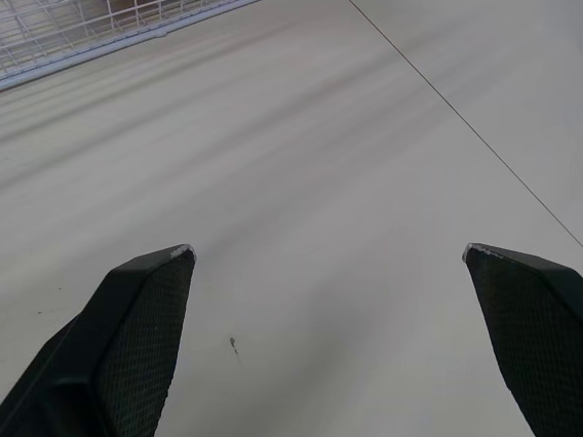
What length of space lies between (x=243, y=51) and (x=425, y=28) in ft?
0.55

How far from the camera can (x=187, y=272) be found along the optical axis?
9.8cm

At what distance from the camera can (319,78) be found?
27.6 centimetres

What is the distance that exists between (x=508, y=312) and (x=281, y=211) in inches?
5.90

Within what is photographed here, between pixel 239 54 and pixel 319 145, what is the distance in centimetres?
8.1

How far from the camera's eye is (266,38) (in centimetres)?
27.5

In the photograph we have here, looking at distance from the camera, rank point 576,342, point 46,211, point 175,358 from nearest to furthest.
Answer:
point 576,342
point 175,358
point 46,211

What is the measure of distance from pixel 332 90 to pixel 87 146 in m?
0.16

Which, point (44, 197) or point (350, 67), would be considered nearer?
point (44, 197)

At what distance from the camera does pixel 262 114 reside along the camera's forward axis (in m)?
0.25

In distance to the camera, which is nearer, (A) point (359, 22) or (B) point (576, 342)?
(B) point (576, 342)

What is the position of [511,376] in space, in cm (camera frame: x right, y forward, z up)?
(4.6, 8.1, -3.3)

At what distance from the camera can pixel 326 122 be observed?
26.1 centimetres

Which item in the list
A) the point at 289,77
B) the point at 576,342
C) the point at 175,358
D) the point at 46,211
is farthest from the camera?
the point at 289,77

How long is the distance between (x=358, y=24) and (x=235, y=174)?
18.0 cm

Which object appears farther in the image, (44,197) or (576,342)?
(44,197)

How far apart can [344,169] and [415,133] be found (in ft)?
0.23

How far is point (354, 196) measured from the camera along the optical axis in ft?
0.78

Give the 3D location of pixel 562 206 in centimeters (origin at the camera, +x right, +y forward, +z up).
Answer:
(20.2, 28.9, 0.9)

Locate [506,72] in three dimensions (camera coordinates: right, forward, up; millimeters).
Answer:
(187, 340, 127)

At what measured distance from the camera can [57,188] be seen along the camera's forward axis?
195 mm

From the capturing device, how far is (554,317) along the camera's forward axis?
0.07 metres

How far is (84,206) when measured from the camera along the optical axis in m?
0.20
